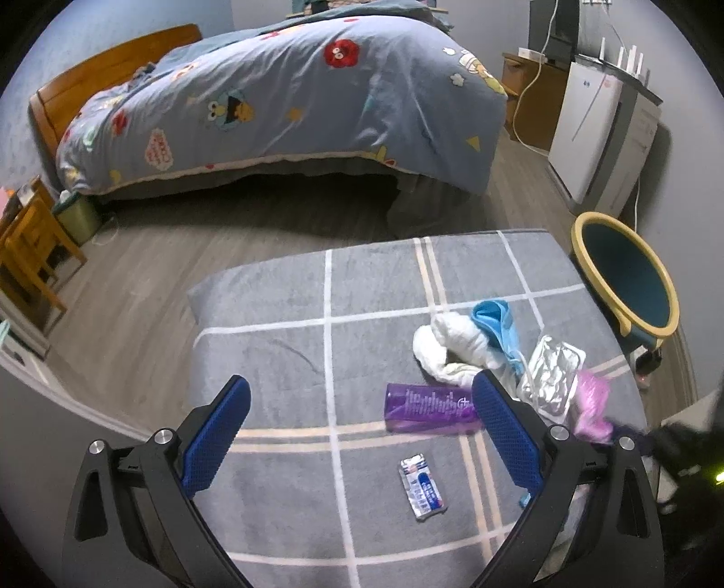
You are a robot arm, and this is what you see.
From the viewpoint of this photo, the spot at 195,117 is 54.3 cm away.
The scene depth at the spot at 358,315 is 30.1 cm.
A string stretched from the spot at 358,315 to the spot at 465,73 would measure 50.8 cm.
The distance between the lens and the spot at 469,98 is 41.0 cm.
Relative to the camera, the spot at 524,378 sits at a depth of 24.3 cm.
Between the spot at 340,474 and the spot at 344,196, the object deeper in the scene is the spot at 344,196.
The vector from the spot at 340,474 to the spot at 524,378 has a length of 20.1 cm.
The spot at 465,73 sits 38.3 cm from the camera.
